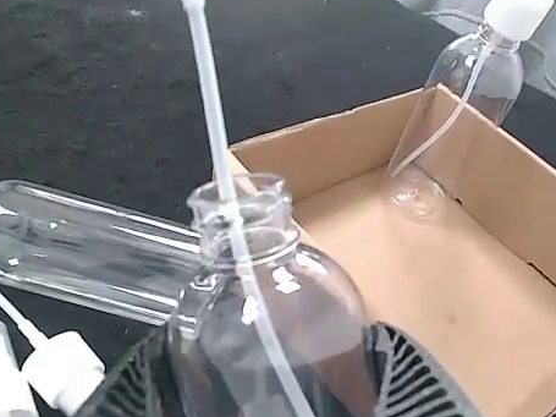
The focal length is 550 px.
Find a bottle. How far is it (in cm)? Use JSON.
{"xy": [48, 242], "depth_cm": 21.3}
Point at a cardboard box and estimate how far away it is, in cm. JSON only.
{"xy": [528, 283], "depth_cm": 30.2}
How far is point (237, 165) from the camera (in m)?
0.233
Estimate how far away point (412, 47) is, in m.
0.456
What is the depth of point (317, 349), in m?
0.109
